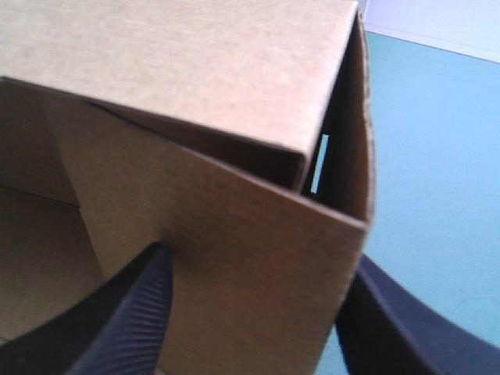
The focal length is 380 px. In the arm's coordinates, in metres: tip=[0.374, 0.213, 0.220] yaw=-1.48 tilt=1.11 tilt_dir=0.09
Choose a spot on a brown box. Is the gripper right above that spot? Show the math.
Brown box: at (126, 169)
Going straight down, the gripper lands at: (253, 270)
Error right in the picture: about -0.039 m
Error up in the picture: about 0.017 m
Picture right, in the arm's axes = (cos(yaw), sin(yaw)) = (cos(-1.48), sin(-1.48)) = (0.091, -0.996)
Picture up, in the arm's axes = (-sin(yaw), cos(yaw)) = (0.996, 0.091)
Move = error right * picture right + error up * picture up = -0.039 * (0.091, -0.996) + 0.017 * (0.996, 0.091) = (0.013, 0.040) m
New position = tip + move = (0.374, 0.213) + (0.013, 0.040) = (0.387, 0.253) m
Distance to move = sqrt(0.013^2 + 0.040^2) = 0.042 m
Lined up (within 0.02 m)? 0.042 >= 0.02, so no
